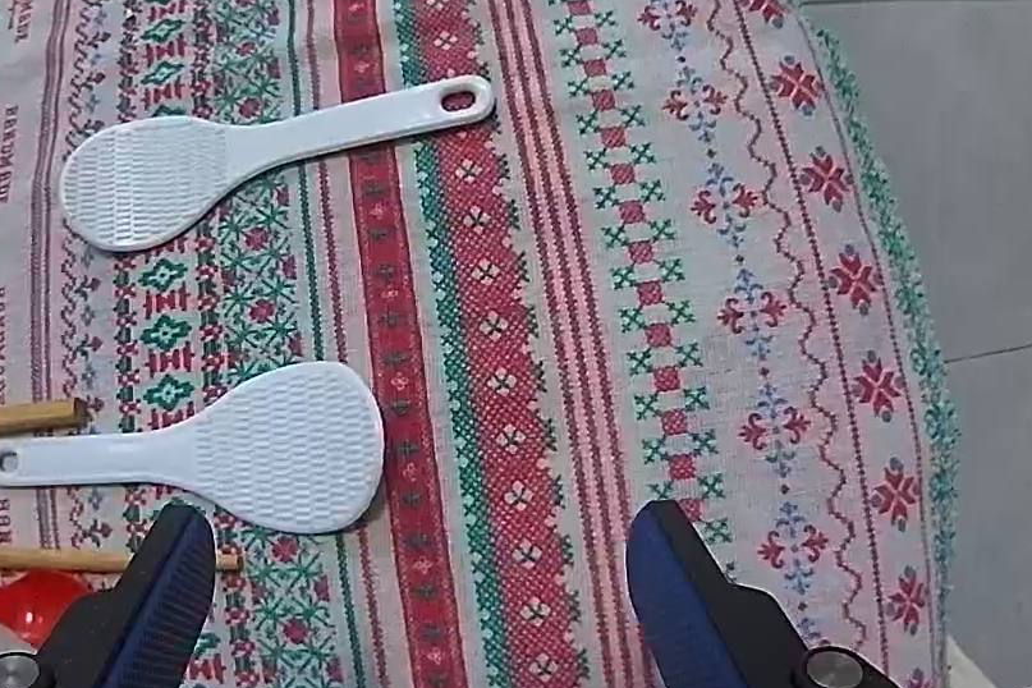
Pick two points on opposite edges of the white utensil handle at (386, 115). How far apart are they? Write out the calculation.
Actual size ≈ 8.1 cm
Opposite edges: (228, 156), (492, 89)
Size in the image = sqrt((492 - 228)^2 + (156 - 89)^2) = 272 px
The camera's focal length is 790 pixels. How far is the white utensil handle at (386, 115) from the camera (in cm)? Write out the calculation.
Depth = focal length * actual size / size in the image = 790 * 8.1 / 272 = 23.5 cm
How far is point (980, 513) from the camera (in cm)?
43.4
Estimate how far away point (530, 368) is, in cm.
20.1
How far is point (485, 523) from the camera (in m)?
0.195
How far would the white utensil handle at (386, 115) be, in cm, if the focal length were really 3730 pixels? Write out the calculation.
Depth = focal length * actual size / size in the image = 3730 * 8.1 / 272 = 111.1 cm
